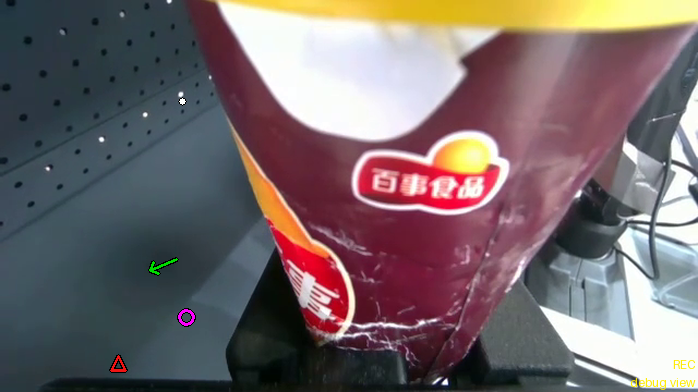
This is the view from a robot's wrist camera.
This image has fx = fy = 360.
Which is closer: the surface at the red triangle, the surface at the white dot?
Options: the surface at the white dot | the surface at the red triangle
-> the surface at the red triangle
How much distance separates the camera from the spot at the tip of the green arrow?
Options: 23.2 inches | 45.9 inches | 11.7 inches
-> 11.7 inches
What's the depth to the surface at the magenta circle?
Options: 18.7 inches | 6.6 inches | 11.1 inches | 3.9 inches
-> 11.1 inches
